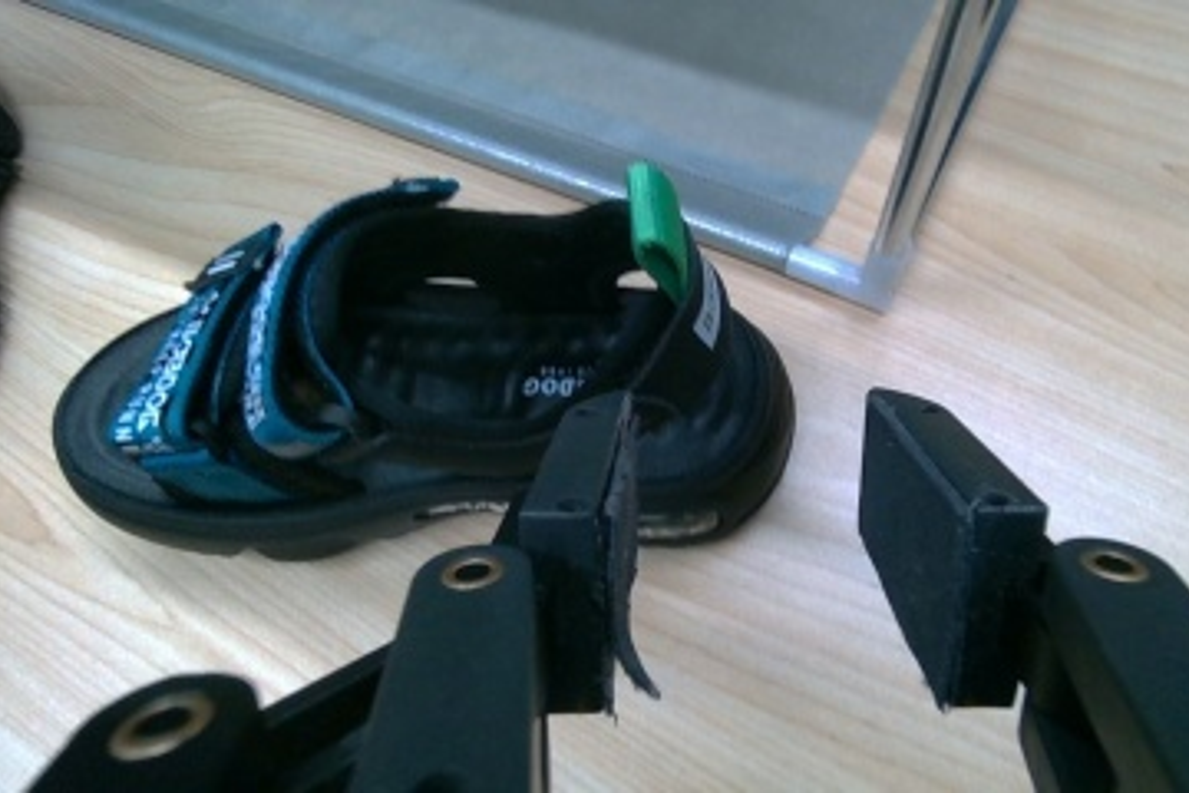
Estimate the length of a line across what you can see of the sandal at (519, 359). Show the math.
Actual span ≈ 18.3 cm
Endpoints: (78, 376), (774, 350)
Span in pixels = sqrt((774 - 78)^2 + (376 - 350)^2) = 696 px
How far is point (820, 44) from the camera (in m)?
0.294
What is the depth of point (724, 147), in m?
0.270
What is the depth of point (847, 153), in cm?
26.6
